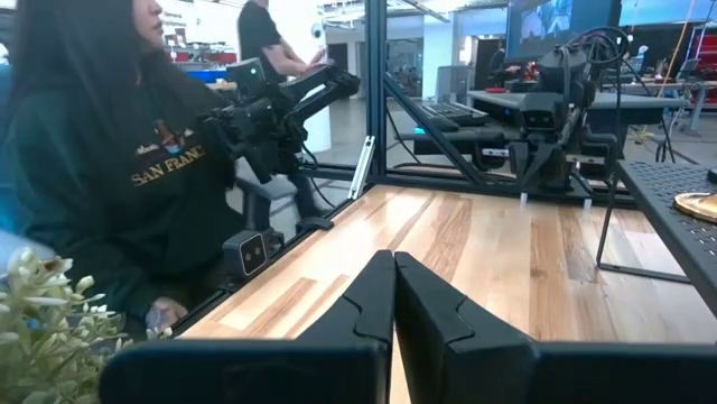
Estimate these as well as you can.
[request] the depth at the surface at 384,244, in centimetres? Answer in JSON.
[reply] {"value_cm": 54.2}
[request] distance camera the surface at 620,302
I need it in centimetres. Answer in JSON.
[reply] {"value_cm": 39.6}
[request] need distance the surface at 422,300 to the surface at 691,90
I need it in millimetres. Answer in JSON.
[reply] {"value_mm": 6384}
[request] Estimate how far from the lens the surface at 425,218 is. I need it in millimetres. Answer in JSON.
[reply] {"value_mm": 632}
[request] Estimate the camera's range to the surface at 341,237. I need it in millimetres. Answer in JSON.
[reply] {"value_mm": 572}
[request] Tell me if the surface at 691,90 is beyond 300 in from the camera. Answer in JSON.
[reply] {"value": false}
